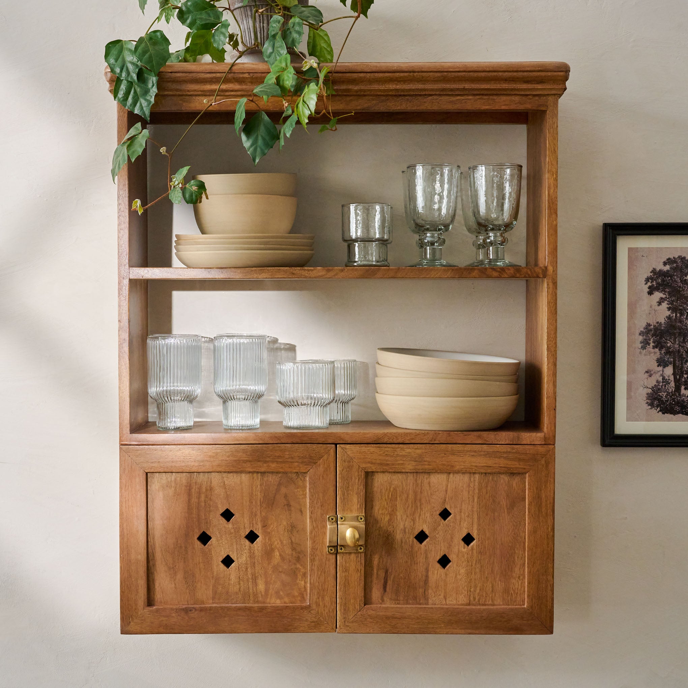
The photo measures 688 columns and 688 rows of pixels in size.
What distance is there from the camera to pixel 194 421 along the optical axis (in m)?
1.52

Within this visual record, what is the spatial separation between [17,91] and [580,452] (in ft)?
5.40

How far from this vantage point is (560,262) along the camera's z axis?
153 cm

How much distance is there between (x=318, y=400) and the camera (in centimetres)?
136

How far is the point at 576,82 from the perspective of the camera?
153 cm

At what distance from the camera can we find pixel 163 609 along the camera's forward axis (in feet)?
4.26

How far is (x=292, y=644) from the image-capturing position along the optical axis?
1562mm

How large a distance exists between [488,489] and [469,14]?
3.70 feet

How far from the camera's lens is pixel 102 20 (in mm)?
1541

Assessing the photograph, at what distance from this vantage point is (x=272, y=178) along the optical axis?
4.41 feet

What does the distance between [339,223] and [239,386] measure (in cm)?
47

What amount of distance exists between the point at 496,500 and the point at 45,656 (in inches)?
46.6

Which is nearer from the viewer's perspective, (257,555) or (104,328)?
(257,555)

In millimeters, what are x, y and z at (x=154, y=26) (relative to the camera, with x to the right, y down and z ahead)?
(-458, -769, 1520)

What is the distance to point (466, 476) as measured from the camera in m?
1.30

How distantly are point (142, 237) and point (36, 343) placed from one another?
41cm

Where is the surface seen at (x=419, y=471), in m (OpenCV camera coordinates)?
(0.16, 0.26, 1.30)

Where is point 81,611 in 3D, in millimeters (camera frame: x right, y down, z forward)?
(-654, 667, 1562)

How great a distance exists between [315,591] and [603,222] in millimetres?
1091
